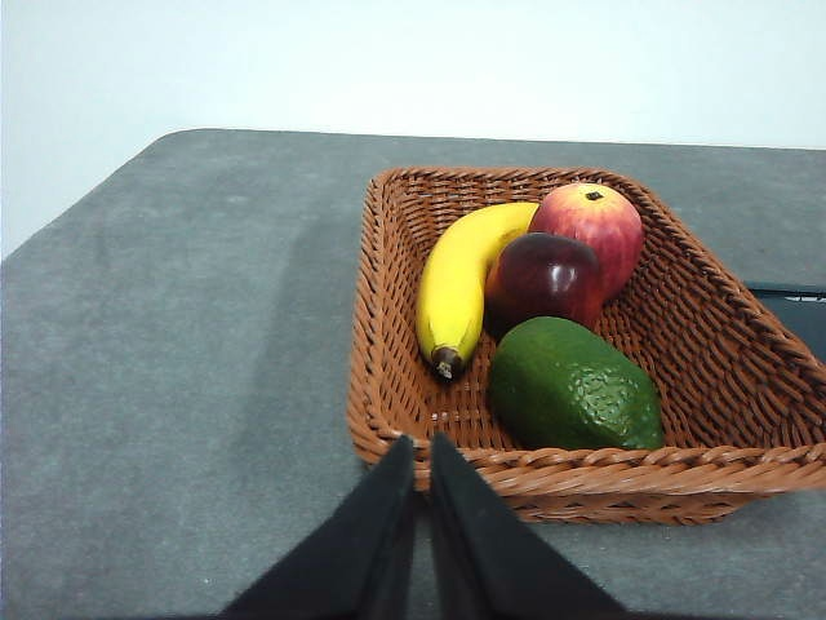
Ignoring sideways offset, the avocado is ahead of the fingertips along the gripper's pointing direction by 4.2 inches.
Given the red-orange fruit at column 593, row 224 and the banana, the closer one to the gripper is the banana.
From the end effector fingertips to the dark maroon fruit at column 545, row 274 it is 7.6 inches.
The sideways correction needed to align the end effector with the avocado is 2.4 inches to the right.
